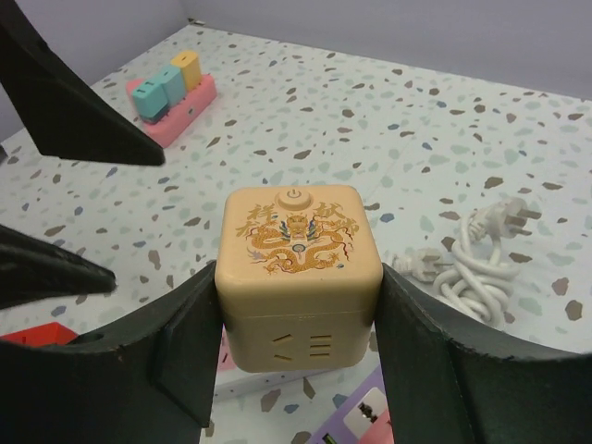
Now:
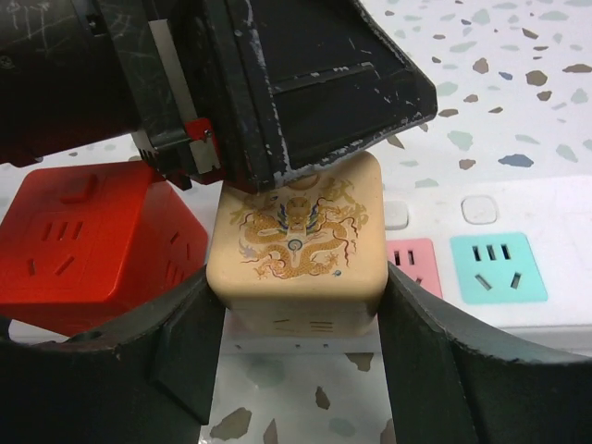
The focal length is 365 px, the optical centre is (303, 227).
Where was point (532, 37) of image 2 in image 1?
hidden
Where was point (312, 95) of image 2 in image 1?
moved
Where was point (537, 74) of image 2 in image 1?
hidden
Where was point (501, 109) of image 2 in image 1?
hidden
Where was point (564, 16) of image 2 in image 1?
hidden
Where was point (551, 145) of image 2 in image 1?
hidden
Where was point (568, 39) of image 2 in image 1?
hidden
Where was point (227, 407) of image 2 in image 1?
out of view
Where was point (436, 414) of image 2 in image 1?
on the gripper
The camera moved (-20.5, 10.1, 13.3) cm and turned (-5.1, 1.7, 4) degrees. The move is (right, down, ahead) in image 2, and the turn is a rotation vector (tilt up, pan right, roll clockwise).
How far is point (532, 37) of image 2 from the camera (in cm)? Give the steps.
Match in image 1: hidden, so can't triangulate
Depth by eye ~ 27.5 cm
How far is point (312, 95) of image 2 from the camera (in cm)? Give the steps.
Match in image 1: it moved, so can't triangulate
Depth by eye ~ 9.8 cm
